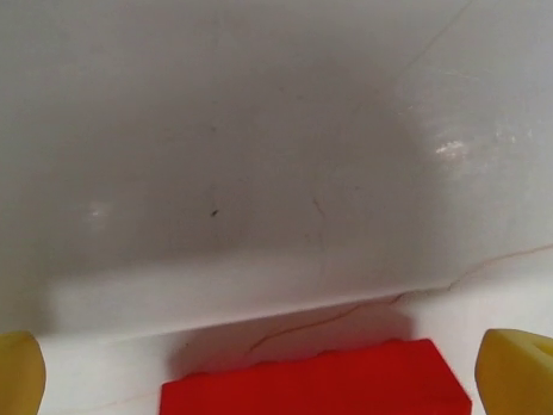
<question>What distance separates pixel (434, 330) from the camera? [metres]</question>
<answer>Depth: 0.119 metres.</answer>
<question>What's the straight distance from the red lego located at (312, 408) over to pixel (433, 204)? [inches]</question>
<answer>~2.0 inches</answer>
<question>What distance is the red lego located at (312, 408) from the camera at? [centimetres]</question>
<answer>Approximately 9.9 centimetres.</answer>
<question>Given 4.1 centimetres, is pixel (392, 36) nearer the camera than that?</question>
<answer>No.</answer>
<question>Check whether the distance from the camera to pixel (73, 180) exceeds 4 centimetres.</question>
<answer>Yes.</answer>
